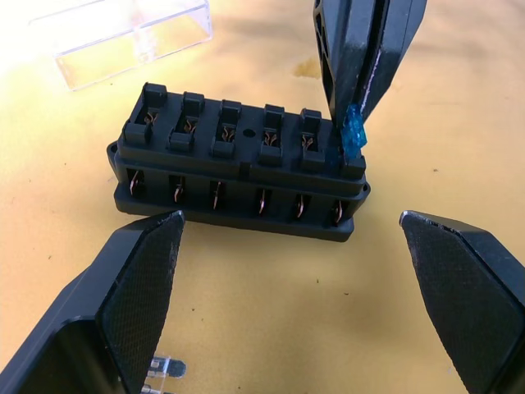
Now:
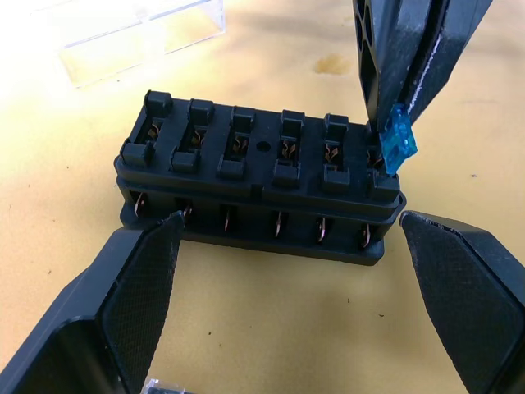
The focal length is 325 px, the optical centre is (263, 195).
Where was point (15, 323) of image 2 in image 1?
[19, 303]
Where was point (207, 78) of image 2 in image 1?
[195, 81]
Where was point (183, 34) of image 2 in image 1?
[172, 41]
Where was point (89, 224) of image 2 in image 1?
[86, 214]
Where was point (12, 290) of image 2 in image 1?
[16, 274]
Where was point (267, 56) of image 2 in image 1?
[251, 60]
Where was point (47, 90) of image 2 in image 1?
[45, 93]
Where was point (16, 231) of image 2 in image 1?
[18, 221]
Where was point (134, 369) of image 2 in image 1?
on the gripper
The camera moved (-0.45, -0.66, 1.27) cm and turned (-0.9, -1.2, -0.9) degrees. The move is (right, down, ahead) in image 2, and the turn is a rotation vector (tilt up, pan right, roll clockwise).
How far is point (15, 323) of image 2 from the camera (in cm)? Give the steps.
In image 1: (19, 303)
Lens distortion: small
Without the rotation = (19, 303) rotated by (0.9, 1.2, 0.9) degrees = (29, 292)
Disparity in y = 292 - 323 = -31 px
Pixels from centre = 292 - 195 = 97 px
Depth = (focal length · move down - pixels from centre · move ahead) / disparity = (325 · (-0.66) - 97 · 1.27) / (-31) = (-214.5 - 123.19) / (-31) = -337.69 / (-31) = 10.9 cm
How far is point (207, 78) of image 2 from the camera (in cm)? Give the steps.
In image 1: (195, 81)
Lens distortion: small
Without the rotation = (195, 81) rotated by (0.9, 1.2, 0.9) degrees = (204, 75)
Disparity in x = 204 - 207 = -3 px, too small to triangulate
Depth ≈ 17.5 cm
